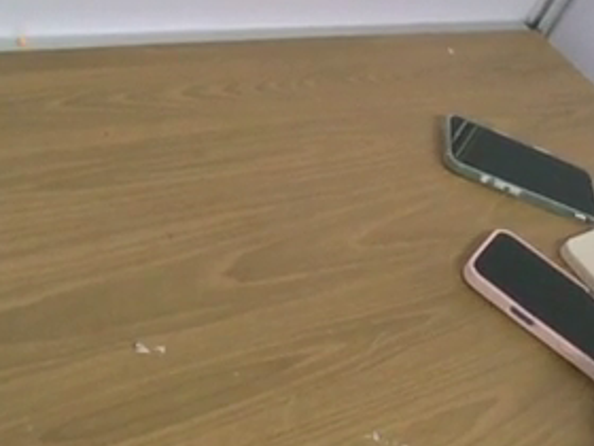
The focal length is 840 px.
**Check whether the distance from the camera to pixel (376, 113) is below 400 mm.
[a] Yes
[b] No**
b

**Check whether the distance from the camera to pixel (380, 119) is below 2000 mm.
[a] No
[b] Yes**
b

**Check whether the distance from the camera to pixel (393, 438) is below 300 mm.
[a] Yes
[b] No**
b

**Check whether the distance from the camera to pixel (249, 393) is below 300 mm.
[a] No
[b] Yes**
a

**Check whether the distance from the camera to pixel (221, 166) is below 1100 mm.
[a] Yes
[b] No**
a

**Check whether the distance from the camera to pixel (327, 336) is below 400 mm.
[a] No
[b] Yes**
a

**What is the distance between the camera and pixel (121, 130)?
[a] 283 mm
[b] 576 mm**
b

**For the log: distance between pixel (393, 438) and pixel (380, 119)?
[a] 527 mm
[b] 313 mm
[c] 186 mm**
b

